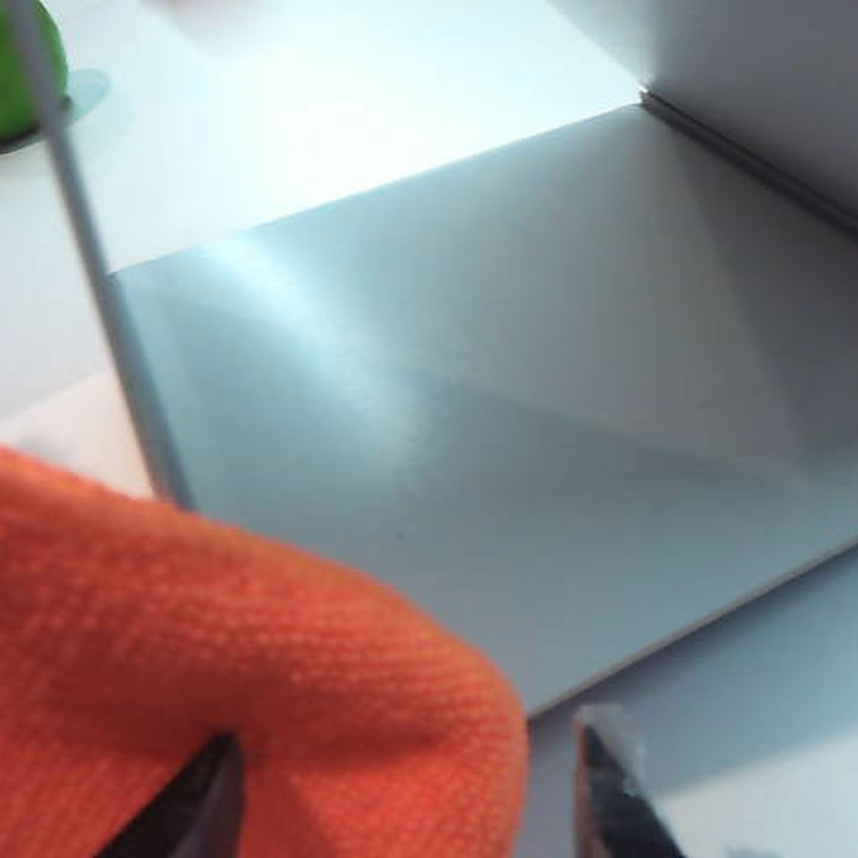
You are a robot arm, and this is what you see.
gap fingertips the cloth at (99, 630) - 0.038 m
